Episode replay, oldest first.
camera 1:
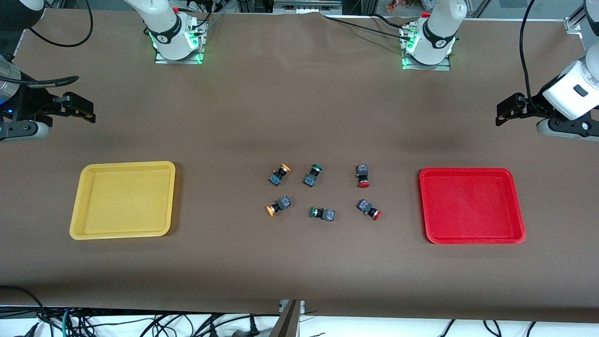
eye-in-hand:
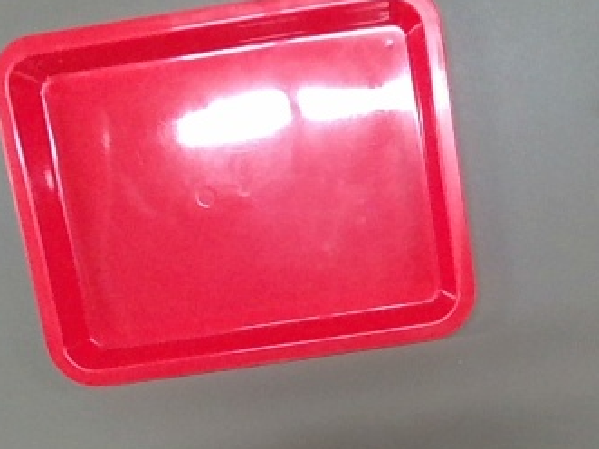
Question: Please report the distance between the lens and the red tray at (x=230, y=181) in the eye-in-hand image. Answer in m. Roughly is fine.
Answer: 0.55

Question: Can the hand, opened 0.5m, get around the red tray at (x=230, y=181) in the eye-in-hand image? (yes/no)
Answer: Yes

